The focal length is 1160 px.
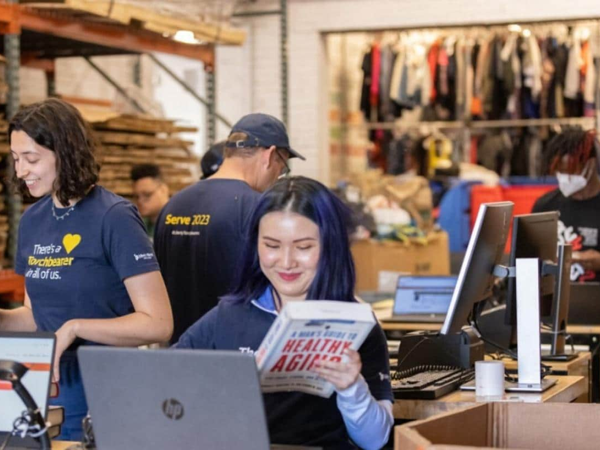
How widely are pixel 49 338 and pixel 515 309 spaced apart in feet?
5.73

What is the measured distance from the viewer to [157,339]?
3.02 meters

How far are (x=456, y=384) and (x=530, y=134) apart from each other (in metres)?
7.86

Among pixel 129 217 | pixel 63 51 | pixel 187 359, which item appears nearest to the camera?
pixel 187 359

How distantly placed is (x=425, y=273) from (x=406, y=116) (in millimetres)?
3949

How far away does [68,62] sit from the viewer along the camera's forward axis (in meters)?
7.91

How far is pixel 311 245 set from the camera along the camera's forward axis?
2.60 meters

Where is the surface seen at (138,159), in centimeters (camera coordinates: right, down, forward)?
(-96, -39, 686)

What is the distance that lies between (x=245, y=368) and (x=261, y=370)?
0.17m

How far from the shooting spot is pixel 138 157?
6.85 meters

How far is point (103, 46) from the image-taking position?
6678 millimetres

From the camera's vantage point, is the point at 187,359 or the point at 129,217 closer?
the point at 187,359

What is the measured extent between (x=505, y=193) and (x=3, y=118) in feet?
16.9

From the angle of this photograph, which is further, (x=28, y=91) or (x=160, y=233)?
(x=28, y=91)

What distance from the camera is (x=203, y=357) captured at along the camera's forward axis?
210 centimetres

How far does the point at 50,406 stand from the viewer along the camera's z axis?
2.89 meters

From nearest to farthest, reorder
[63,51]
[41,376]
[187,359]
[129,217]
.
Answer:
[187,359]
[41,376]
[129,217]
[63,51]

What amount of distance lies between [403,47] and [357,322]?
9.28 m

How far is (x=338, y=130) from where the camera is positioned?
1083cm

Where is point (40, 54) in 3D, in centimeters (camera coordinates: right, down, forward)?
(-157, -103, 696)

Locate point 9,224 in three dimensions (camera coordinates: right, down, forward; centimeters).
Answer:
(-142, 0, 564)

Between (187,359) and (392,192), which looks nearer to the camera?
(187,359)

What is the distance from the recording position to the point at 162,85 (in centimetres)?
1070
